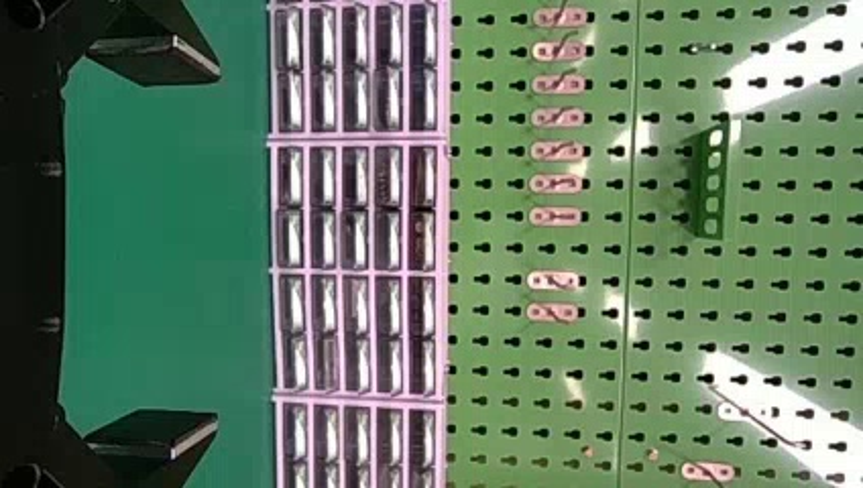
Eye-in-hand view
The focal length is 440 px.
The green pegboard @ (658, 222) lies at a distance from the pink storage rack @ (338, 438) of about 0.55 m.
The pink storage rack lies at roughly 0.58 m from the camera.
